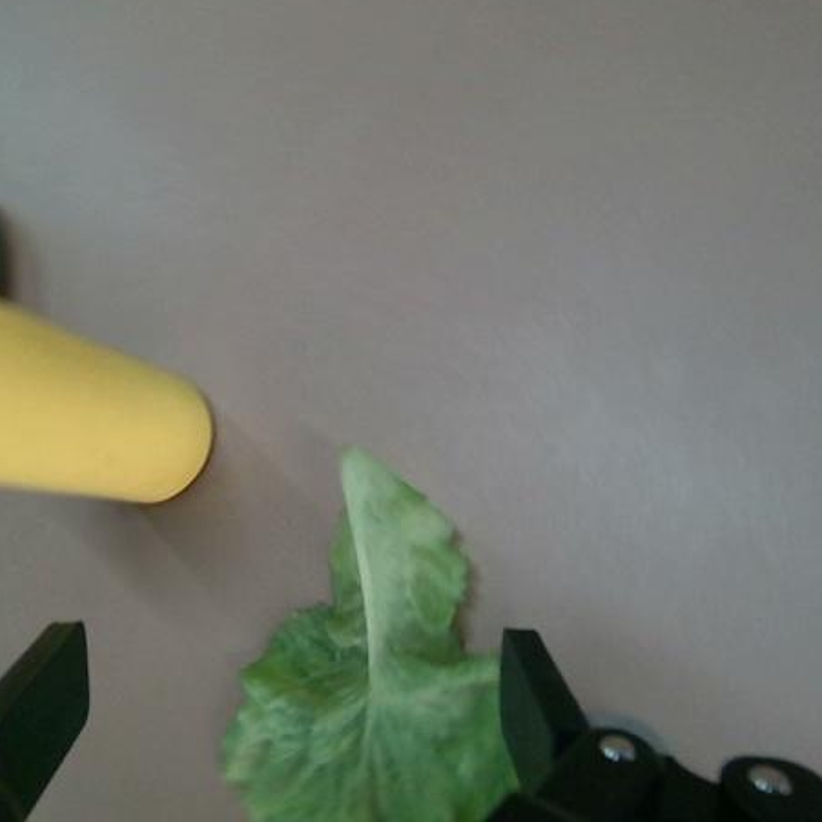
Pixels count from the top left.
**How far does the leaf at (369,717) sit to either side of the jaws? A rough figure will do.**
0.02 m to the right.

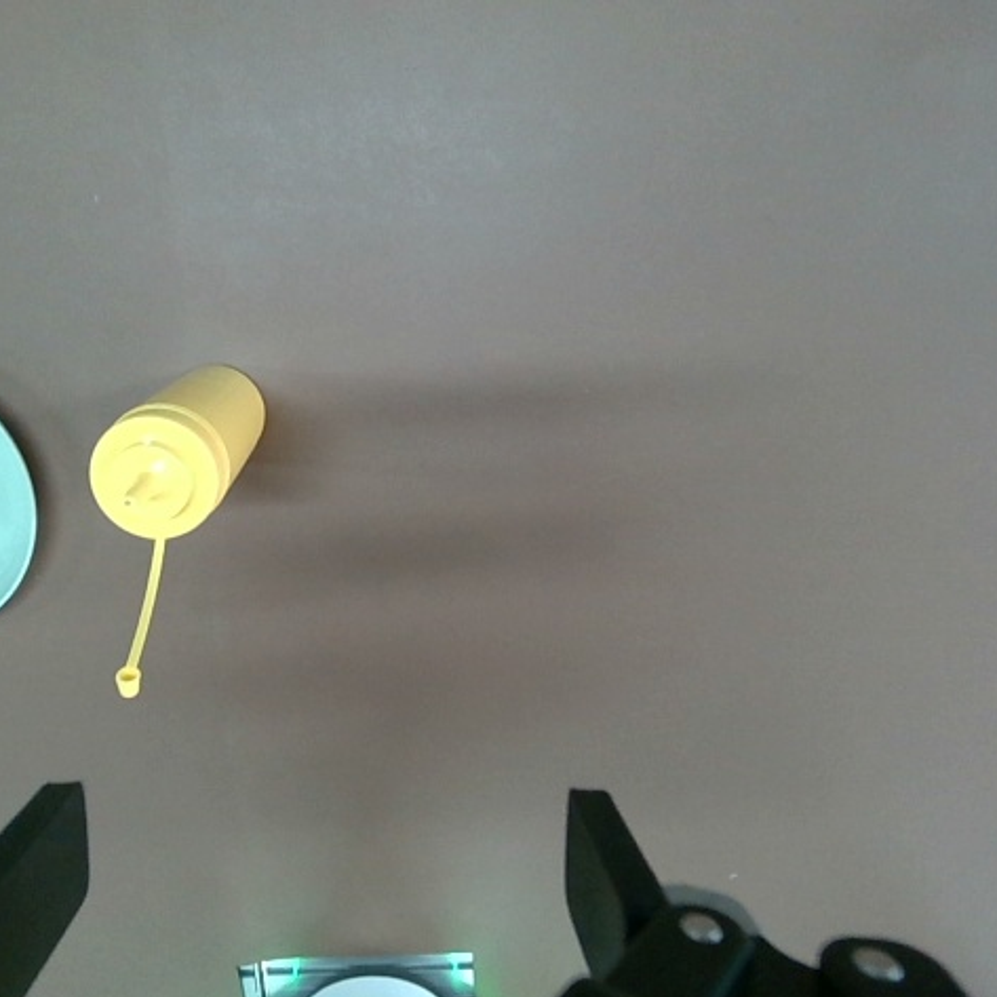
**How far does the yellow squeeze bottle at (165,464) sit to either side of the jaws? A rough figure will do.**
0.09 m to the left.

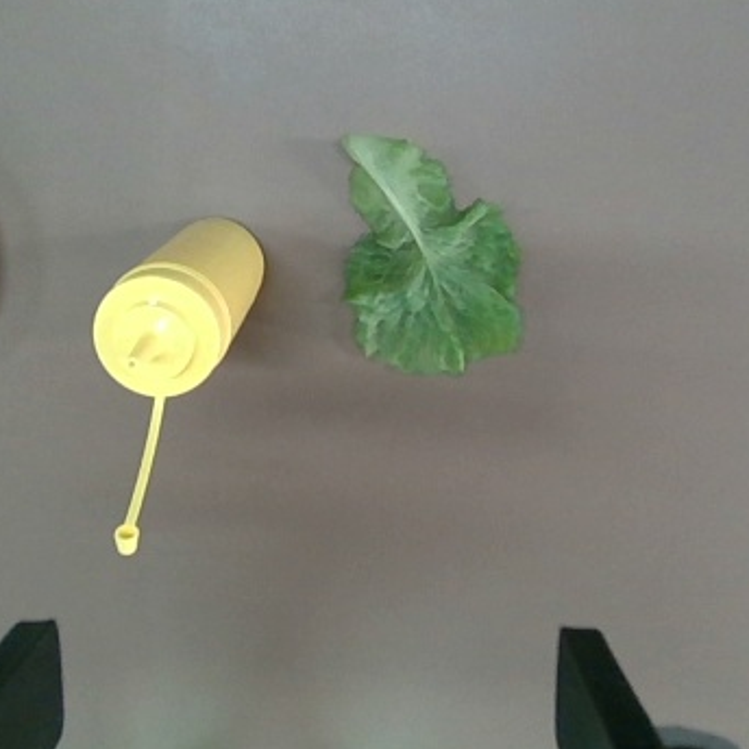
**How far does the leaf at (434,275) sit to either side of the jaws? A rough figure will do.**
0.05 m to the right.

